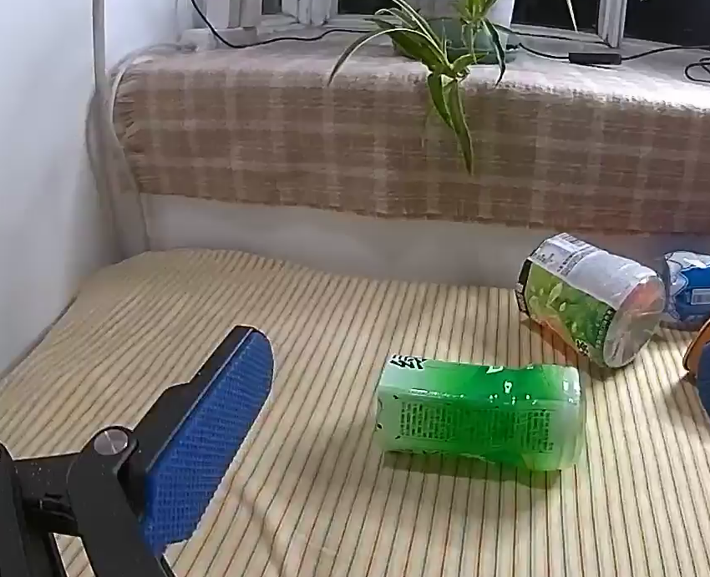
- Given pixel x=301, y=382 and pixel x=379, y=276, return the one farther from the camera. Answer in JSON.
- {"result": "pixel x=379, y=276"}
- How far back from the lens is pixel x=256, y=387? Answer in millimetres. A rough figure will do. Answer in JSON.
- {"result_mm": 109}
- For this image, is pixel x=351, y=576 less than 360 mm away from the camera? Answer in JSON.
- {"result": true}
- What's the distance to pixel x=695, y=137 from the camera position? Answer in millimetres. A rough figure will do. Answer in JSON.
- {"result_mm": 373}
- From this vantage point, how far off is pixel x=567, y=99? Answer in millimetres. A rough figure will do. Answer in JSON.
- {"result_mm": 389}
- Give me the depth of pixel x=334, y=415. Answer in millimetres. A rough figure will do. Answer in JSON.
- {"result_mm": 347}
